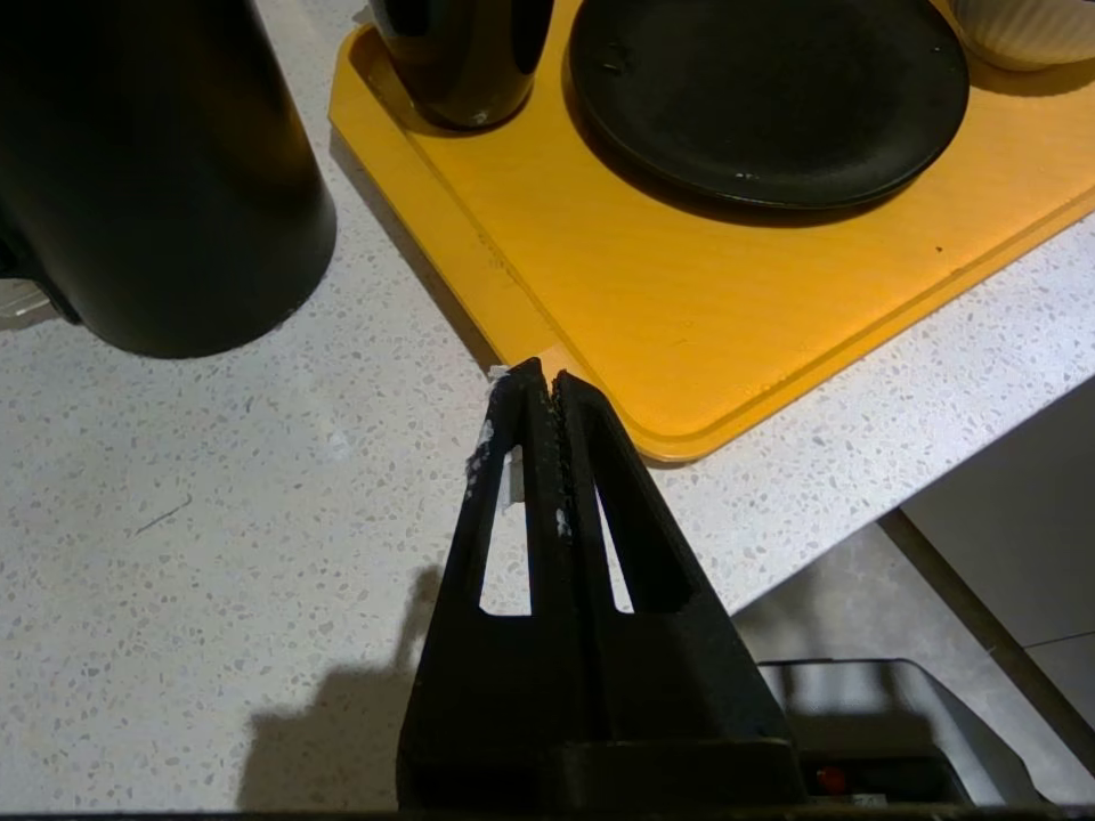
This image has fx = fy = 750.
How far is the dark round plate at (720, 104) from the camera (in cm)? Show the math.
True size ~ 20.3 cm
Edge pixels: (576, 104), (965, 104)
Apparent size = 965 - 576 = 389 px
Distance = focal length * true size / apparent size = 750 * 20.3 / 389 = 39.1 cm
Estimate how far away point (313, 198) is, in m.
0.345
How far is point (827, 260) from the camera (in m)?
0.363
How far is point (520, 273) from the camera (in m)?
0.367
